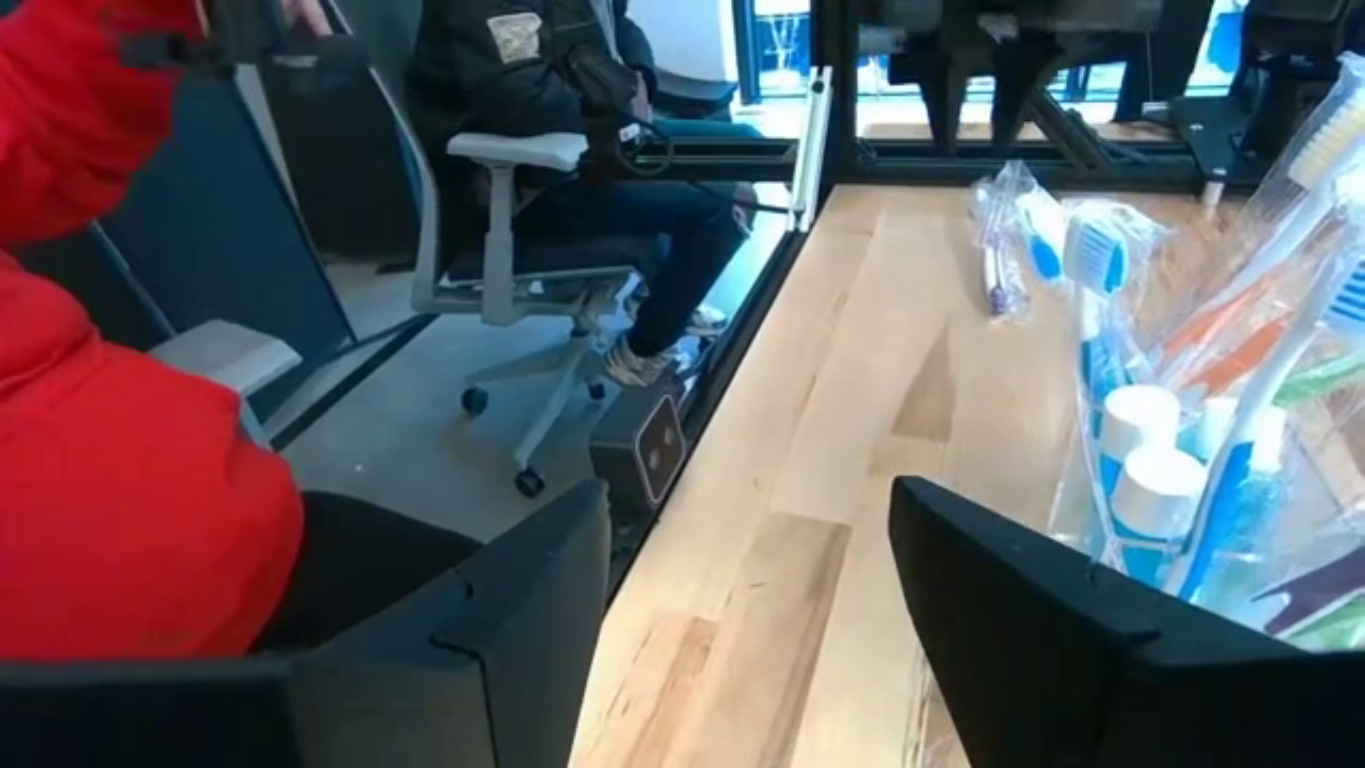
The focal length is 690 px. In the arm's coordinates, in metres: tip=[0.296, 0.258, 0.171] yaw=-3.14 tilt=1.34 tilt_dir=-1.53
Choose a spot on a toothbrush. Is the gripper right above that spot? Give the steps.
Toothbrush: at (1325, 306)
Going straight down, the gripper lands: below the image
Gap right in the image ≈ 0.159 m
Gap up in the image ≈ 0.089 m
Image right, in the arm's axes = (cos(yaw), sin(yaw)) = (cos(-3.14), sin(-3.14)) = (-1.000, -0.002)
Image up, in the arm's axes = (-sin(yaw), cos(yaw)) = (0.002, -1.000)
Move = gap right · image right + gap up · image up = 0.159 · (-1.000, -0.002) + 0.089 · (0.002, -1.000) = (-0.159, -0.089) m
Target = tip + move = (0.296, 0.258) + (-0.159, -0.089) = (0.137, 0.169) m
Length of the move = √((-0.159)² + (-0.089)²) = 0.182 m
Lined up (within 0.02 m)? 0.182 ≥ 0.02, so no
